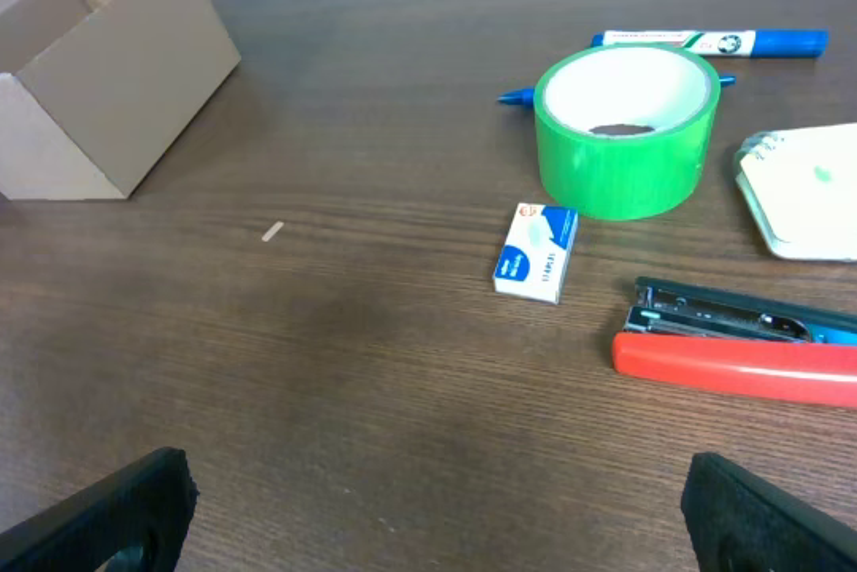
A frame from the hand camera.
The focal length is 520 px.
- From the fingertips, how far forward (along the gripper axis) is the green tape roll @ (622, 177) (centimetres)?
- Around 18.0 cm to go.
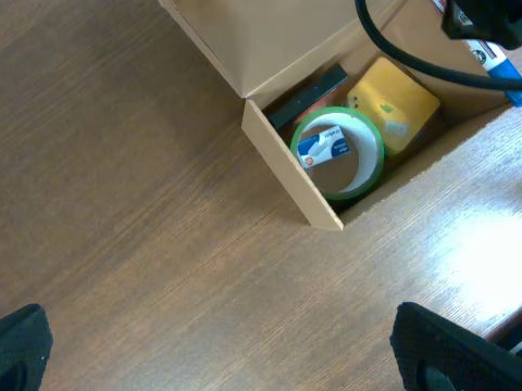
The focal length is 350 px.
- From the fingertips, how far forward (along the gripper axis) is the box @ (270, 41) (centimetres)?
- Around 25.2 cm to go.
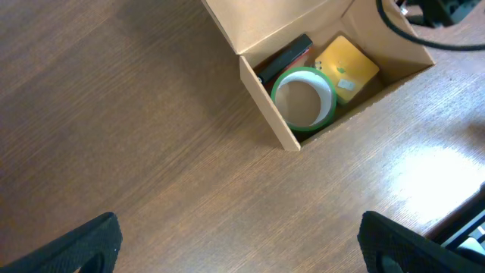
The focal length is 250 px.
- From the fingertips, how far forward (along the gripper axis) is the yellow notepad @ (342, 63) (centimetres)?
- Around 30.4 cm to go.
